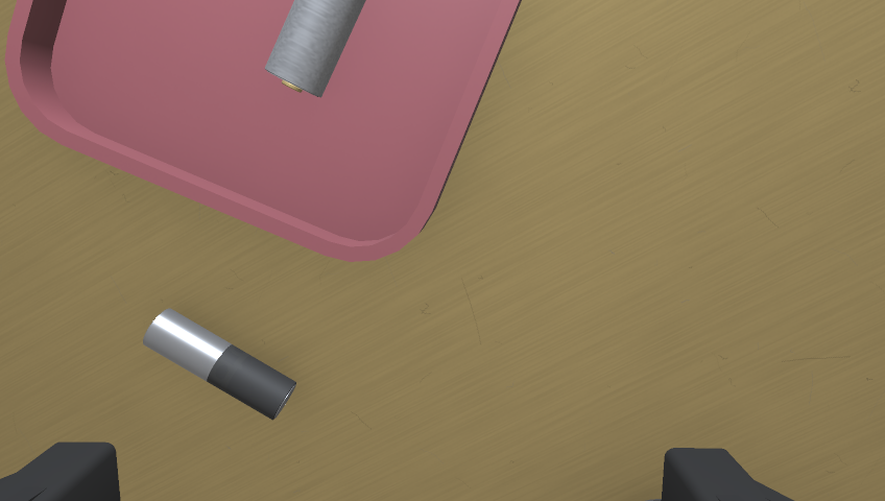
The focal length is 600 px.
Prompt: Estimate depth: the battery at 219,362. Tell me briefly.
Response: Close to 7.6 inches.

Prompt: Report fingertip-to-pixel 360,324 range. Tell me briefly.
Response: About 4.1 inches.

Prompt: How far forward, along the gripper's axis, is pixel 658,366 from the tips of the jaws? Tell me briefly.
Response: 3.8 inches along the approach axis.

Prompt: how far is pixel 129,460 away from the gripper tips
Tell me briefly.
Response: Approximately 6.2 inches.

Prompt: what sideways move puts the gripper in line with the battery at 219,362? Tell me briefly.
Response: 2.5 inches to the left, approximately.

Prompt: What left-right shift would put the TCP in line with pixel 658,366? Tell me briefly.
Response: My estimate is 3.1 inches to the right.

